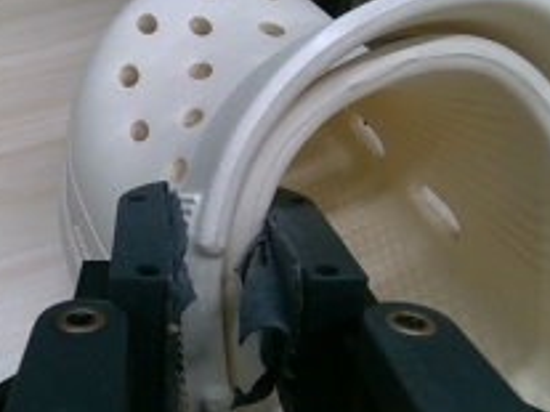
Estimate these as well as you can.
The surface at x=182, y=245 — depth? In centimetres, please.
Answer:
8.9 centimetres
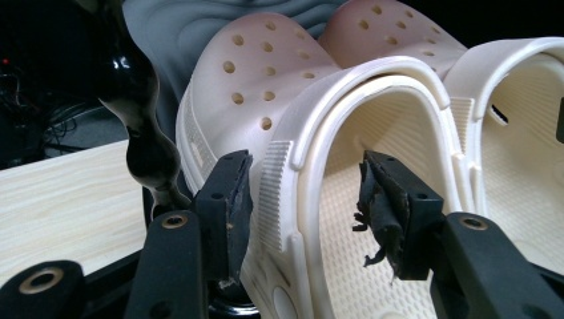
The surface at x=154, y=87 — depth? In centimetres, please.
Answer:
7.7 centimetres
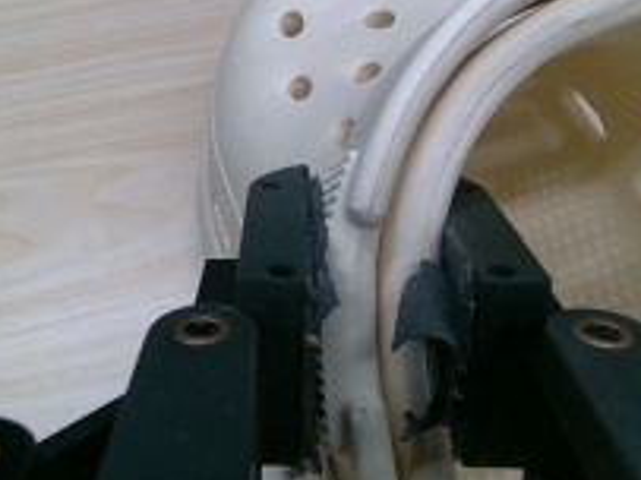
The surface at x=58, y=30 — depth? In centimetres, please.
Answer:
26.1 centimetres
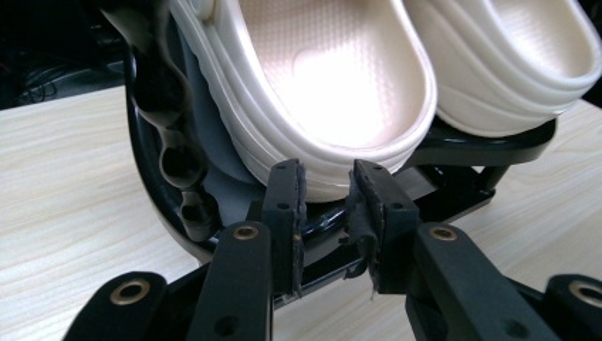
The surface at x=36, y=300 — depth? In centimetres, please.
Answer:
21.7 centimetres
